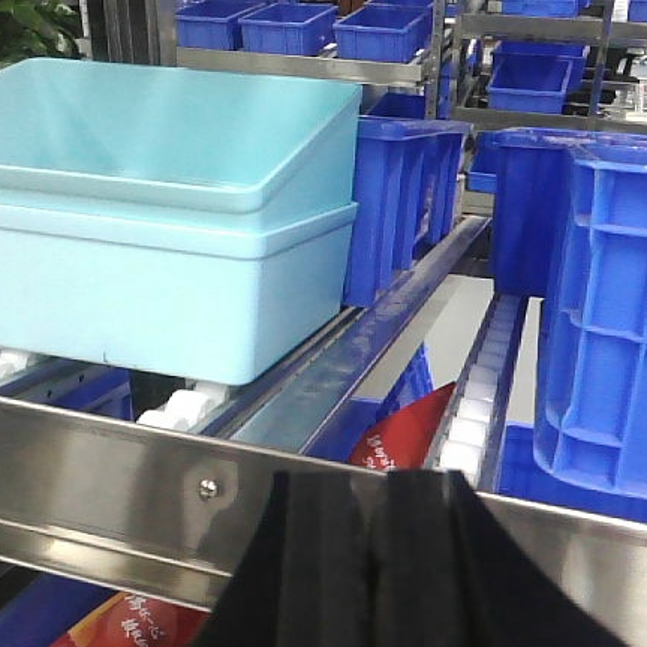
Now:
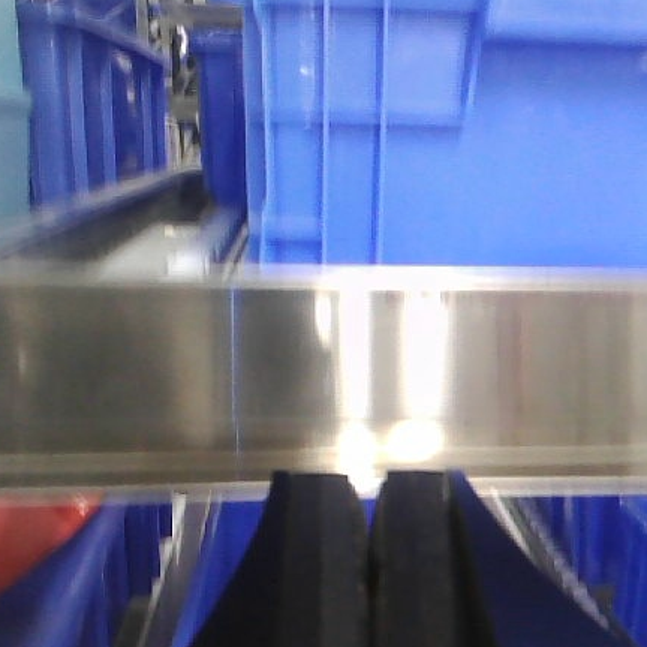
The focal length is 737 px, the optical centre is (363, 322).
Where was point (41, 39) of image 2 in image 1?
[371, 152]
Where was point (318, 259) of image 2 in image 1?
[612, 471]
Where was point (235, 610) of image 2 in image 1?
on the gripper
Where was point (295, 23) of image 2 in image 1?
[628, 251]
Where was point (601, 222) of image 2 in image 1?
out of view
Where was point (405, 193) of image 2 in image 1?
out of view
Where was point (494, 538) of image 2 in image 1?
on the gripper
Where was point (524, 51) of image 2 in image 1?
out of view
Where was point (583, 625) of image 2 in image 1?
on the gripper
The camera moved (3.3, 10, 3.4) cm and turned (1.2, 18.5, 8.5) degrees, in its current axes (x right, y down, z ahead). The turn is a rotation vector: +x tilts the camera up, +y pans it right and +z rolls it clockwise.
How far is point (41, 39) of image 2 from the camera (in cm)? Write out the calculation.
Match in image 1: (371, 152)
Lens distortion: small
With the camera's turn undone = (371, 152) rotated by (-1.2, -18.5, -8.5) degrees = (101, 178)
Shift in y = 178 - 39 = 139 px
Pixels from centre = 178 - 322 = -144 px
Depth = (focal length * move down - pixels from centre * move ahead) / shift = (737 * 10 - (-144) * 3.4) / 139 = (7370 - (-489.6)) / 139 = 7859.6 / 139 = 56.5 cm
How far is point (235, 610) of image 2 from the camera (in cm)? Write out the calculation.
Match in image 1: it moves with the camera, so can't triangulate
Depth ~ 8.2 cm
